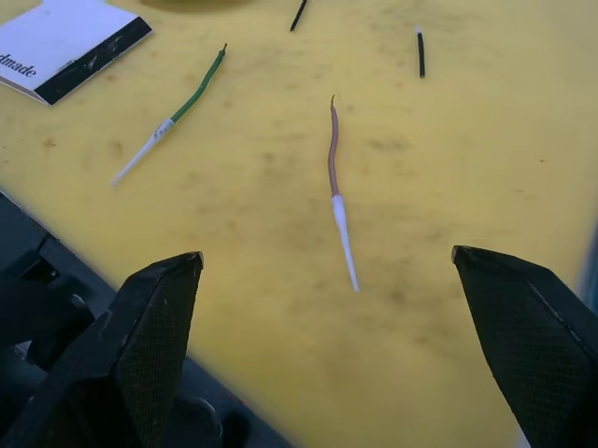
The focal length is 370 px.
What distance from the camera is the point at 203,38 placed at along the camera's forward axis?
22.8 centimetres

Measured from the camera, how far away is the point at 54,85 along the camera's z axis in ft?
0.652

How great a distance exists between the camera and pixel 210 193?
0.553 feet

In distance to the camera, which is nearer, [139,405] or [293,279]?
[139,405]

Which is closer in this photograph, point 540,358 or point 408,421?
point 540,358

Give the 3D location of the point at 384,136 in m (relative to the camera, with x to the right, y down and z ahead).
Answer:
(0.042, -0.043, 0.187)

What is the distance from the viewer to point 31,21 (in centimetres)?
22.5

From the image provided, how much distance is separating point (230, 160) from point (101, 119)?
0.077 meters

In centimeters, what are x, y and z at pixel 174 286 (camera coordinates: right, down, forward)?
(-2.9, 1.5, 8.2)

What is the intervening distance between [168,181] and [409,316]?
0.123 m

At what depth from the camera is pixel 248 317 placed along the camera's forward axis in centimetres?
14.0

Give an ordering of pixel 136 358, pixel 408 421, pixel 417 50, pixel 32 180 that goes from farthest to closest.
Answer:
1. pixel 417 50
2. pixel 32 180
3. pixel 408 421
4. pixel 136 358

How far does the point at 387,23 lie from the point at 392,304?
194 millimetres

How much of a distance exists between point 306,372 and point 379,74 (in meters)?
0.170

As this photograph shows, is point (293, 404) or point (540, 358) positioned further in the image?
point (293, 404)

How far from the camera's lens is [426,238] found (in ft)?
0.516

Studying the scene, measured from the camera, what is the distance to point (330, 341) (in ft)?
0.446

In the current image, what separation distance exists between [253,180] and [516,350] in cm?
12.7

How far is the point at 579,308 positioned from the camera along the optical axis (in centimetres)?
6.5

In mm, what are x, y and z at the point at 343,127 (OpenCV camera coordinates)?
(21, -49, 190)

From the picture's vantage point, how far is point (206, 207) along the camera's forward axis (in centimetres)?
16.5

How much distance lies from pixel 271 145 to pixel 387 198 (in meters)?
0.063

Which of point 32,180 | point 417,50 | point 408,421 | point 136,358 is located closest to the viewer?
point 136,358
